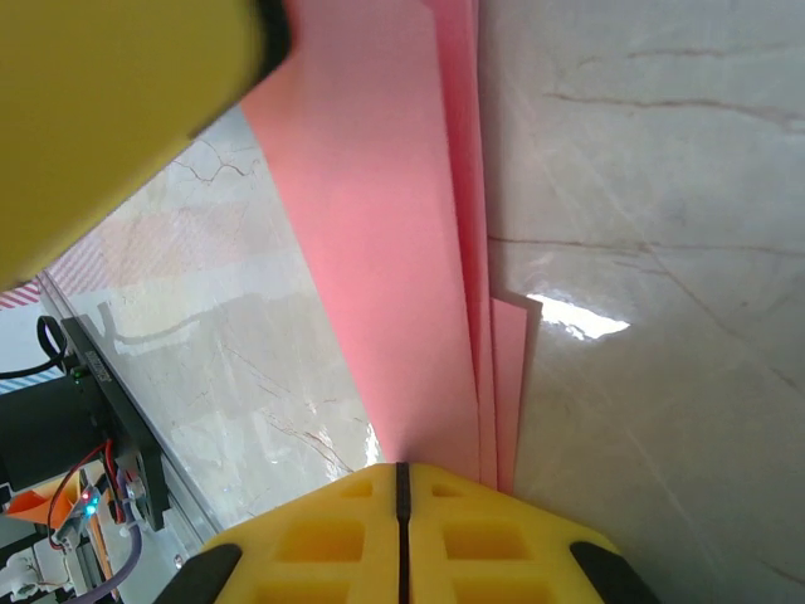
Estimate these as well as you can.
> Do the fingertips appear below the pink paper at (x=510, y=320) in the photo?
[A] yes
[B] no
[A] yes
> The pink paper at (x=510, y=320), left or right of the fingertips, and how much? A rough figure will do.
Right 14 millimeters.
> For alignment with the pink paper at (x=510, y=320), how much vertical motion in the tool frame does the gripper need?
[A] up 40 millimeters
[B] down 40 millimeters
[A] up 40 millimeters
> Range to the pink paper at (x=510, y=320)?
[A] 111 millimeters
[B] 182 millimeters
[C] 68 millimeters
[C] 68 millimeters
